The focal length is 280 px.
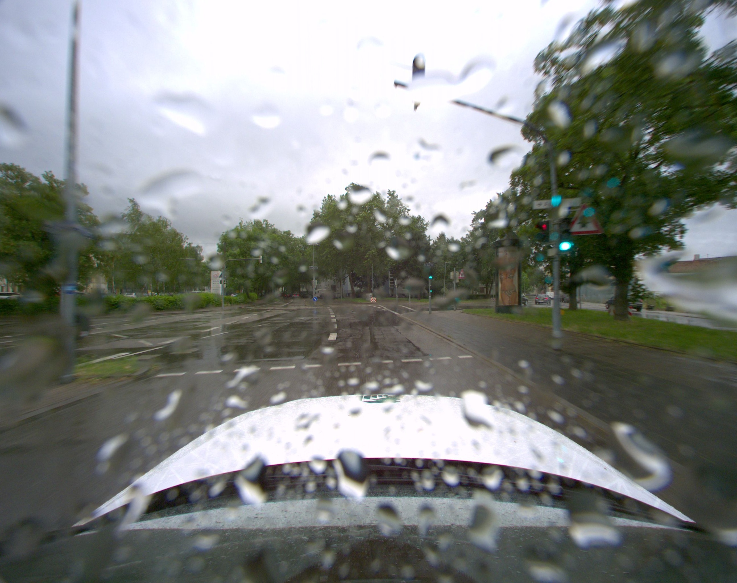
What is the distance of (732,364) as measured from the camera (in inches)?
199

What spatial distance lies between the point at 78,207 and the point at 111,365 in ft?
10.1

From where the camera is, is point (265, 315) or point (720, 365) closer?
point (720, 365)

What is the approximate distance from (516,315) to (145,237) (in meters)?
37.9

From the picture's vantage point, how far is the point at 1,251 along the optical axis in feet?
56.0

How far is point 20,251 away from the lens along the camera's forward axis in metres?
17.9

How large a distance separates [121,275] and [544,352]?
42829 mm

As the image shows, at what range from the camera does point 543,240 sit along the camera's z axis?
6.97m

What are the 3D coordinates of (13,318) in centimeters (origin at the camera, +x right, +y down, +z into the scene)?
(-2519, 197, 1930)

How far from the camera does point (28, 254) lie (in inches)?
700

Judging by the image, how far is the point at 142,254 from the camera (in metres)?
30.9

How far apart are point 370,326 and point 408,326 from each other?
1.73 meters

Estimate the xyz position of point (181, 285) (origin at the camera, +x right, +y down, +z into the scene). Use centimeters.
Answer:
(-4113, -93, 5905)

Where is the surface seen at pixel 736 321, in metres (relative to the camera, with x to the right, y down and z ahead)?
(22.04, 1.88, 16.74)

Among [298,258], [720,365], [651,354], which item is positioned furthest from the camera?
[298,258]

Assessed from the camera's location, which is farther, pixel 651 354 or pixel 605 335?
pixel 605 335

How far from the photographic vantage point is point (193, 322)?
27.0m

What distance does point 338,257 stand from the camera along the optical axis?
46.6 metres

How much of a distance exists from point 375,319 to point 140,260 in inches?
1207

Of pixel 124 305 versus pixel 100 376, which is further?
pixel 124 305

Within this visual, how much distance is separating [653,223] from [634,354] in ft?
24.6

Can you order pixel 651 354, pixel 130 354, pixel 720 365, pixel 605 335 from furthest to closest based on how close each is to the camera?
pixel 605 335, pixel 130 354, pixel 651 354, pixel 720 365

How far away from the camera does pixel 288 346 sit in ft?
26.2
